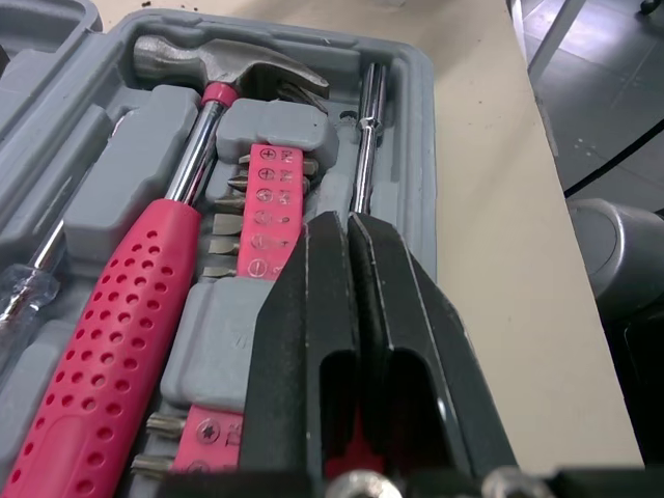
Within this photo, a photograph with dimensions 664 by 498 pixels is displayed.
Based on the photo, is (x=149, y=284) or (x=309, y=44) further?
(x=309, y=44)

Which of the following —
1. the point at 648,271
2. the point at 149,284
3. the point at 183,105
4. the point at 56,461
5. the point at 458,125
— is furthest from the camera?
the point at 648,271

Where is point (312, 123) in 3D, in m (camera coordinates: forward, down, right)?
(0.137, -0.042, -0.007)

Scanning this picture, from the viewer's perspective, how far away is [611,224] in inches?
10.61

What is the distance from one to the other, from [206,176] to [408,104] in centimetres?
7.7

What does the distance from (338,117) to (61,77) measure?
0.10 metres

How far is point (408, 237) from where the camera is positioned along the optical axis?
0.12m

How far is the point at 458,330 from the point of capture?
2.47 inches

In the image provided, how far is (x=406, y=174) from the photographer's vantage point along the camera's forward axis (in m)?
0.13

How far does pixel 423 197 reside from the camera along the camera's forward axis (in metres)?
0.12

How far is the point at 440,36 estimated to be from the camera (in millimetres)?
236

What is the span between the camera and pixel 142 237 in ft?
0.35

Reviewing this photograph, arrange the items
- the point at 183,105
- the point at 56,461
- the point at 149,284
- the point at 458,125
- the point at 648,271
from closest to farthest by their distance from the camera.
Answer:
the point at 56,461 < the point at 149,284 < the point at 183,105 < the point at 458,125 < the point at 648,271

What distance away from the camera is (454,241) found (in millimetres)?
140

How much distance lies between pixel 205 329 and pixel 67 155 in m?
0.08

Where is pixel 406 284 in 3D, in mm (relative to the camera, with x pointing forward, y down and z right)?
(67, 6, 12)

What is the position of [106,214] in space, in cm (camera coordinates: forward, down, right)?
(11.3, -0.9, -6.3)

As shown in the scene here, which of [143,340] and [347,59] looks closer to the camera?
[143,340]

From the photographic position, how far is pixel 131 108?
0.484ft

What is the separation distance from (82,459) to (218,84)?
0.396ft

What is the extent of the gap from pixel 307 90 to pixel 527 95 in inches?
4.80

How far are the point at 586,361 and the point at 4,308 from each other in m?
0.16
